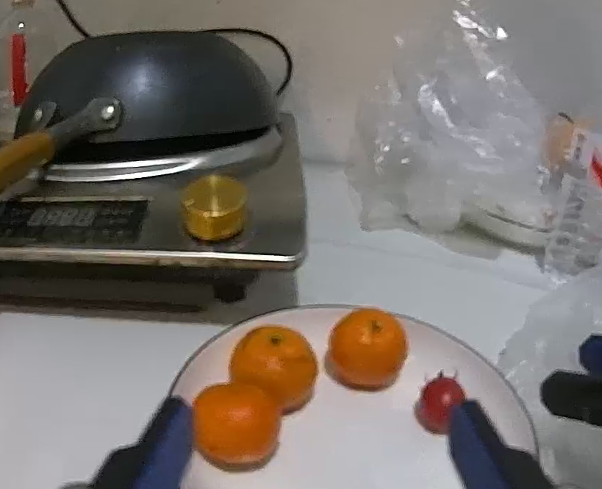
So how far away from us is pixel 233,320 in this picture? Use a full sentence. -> From where the picture was taken, pixel 233,320 is about 306 mm away.
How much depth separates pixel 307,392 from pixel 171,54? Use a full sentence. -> Behind pixel 307,392, at a greater camera distance, sits pixel 171,54, by 169 mm.
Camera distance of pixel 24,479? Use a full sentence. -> Seen from the camera, pixel 24,479 lies at a depth of 168 mm.
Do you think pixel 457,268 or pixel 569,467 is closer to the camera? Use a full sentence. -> The nearer to the camera, of pixel 457,268 and pixel 569,467, is pixel 569,467.
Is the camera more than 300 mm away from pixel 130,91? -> yep
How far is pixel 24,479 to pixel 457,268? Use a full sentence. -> The distance separating pixel 24,479 and pixel 457,268 is roughly 381 mm.
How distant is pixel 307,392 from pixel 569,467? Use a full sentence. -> The distance separating pixel 569,467 and pixel 307,392 is roughly 151 mm.
